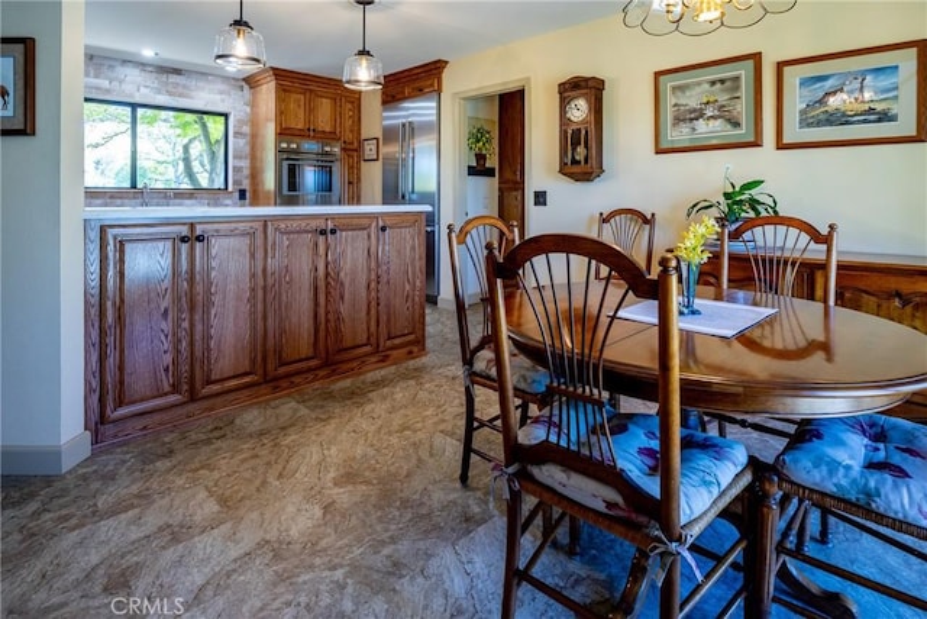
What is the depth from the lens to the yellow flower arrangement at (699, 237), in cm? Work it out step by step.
Opposite edges: (710, 217), (686, 262)
Physical size across the view ≈ 15.2 cm
Apparent size = √((710 − 686)² + (262 − 217)²) = 51 px
Focal length ≈ 540 px
Depth = focal length × physical size / apparent size = 540 × 15.2 / 51 = 160.9 cm
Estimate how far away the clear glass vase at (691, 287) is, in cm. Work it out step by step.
Opposite edges: (690, 261), (690, 315)
Physical size across the view ≈ 16.6 cm
Apparent size = 315 − 261 = 54 px
Depth = focal length × physical size / apparent size = 540 × 16.6 / 54 = 166.0 cm
